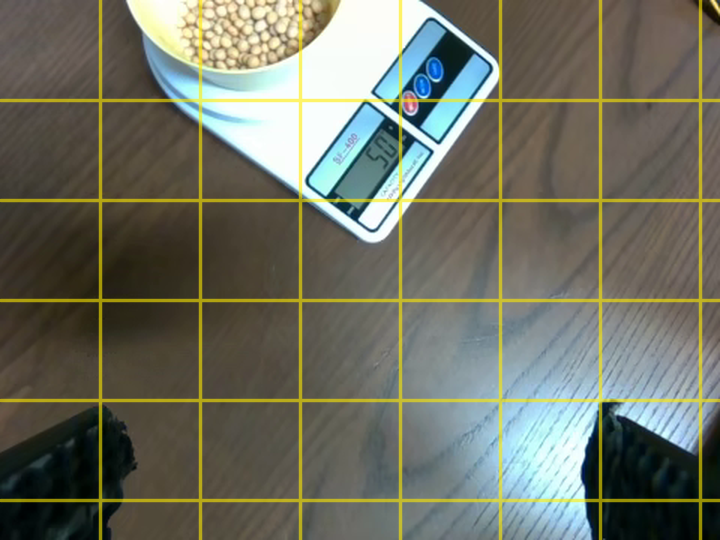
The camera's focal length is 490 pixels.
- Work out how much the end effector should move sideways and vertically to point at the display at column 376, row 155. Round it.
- 1 cm to the right, 0 cm up
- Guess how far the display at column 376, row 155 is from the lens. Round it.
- 31 cm
